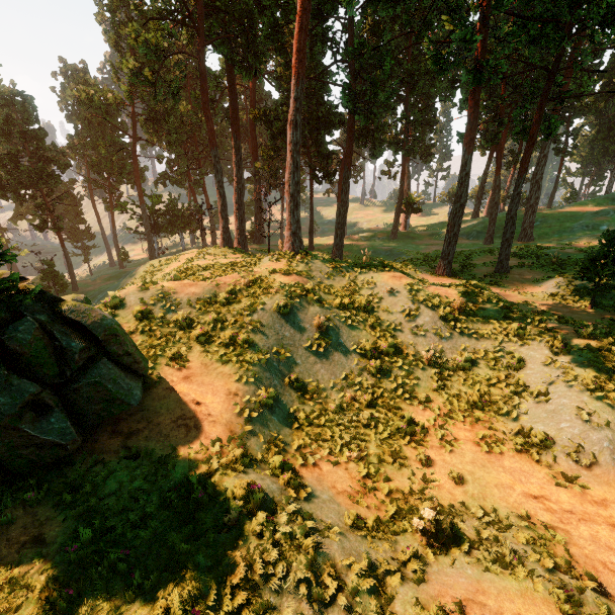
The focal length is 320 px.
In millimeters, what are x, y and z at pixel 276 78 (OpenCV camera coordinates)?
(-3378, -25204, 35489)

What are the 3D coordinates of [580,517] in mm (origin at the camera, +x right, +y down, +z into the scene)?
(5737, 4413, 6857)

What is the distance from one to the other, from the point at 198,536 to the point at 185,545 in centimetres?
23

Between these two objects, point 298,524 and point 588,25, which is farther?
point 588,25

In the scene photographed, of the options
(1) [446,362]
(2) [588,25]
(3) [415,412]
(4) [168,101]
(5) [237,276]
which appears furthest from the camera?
(4) [168,101]

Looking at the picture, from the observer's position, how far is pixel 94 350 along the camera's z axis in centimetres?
748

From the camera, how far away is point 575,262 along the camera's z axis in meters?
21.3

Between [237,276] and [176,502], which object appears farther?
[237,276]

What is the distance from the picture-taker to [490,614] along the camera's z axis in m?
4.80

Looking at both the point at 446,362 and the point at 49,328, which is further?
the point at 446,362

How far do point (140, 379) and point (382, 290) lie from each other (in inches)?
410

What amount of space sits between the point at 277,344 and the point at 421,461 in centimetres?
582

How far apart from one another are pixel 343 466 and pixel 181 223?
185 ft

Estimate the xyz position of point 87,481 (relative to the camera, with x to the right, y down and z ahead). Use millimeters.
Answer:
(-4641, 3681, 6818)

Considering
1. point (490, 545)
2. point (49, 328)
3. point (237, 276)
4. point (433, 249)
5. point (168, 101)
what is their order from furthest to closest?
point (168, 101) > point (433, 249) > point (237, 276) > point (49, 328) > point (490, 545)

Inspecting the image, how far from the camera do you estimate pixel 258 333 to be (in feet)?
38.4

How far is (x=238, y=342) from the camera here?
36.2ft

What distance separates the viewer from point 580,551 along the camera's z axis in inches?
242

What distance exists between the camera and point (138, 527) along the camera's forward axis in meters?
6.04

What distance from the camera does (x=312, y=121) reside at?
109 feet

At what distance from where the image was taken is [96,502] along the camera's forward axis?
6418 millimetres

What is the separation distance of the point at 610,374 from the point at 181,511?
12.2 meters

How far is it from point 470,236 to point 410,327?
3509 centimetres
